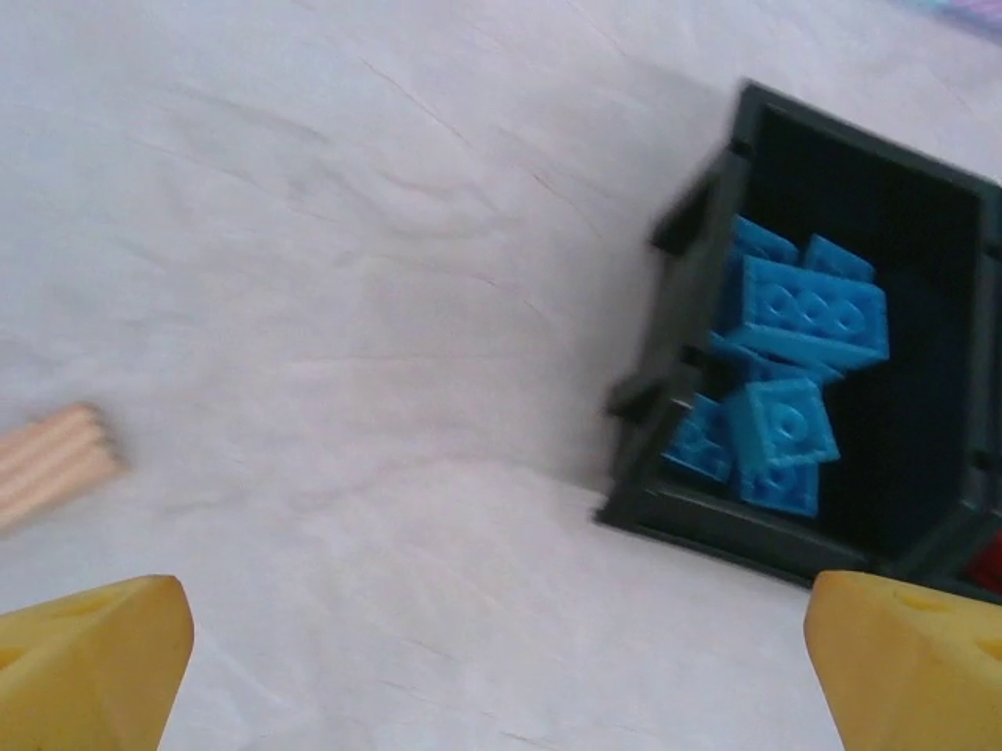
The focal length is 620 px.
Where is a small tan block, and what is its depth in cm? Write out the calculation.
Pixel: (55, 462)
Edges: (28, 424), (64, 498)
Apparent size = sqrt((64 - 28)^2 + (498 - 424)^2) = 82 px
Actual size: about 3.1 cm
Distance = focal length * actual size / apparent size = 620 * 3.1 / 82 = 23.4 cm
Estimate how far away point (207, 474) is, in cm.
24.5
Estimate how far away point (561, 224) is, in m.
0.304
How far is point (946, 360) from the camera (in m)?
0.239
